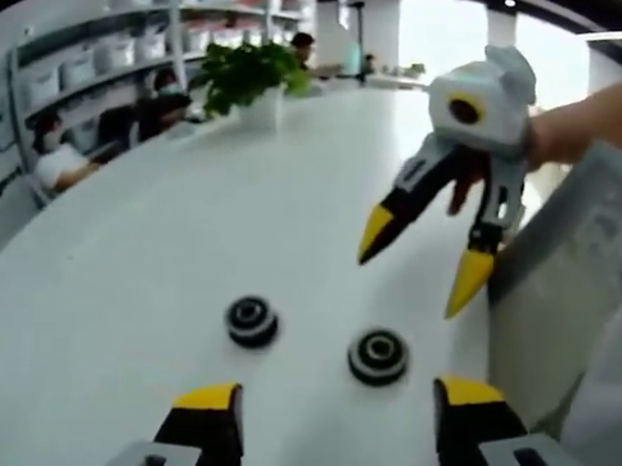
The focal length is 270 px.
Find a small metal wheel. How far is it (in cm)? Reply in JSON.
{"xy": [379, 353], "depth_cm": 18.2}
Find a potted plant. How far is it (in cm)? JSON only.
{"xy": [248, 77], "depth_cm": 59.9}
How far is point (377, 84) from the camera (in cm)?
269.4
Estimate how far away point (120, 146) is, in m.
1.44
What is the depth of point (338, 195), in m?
0.39
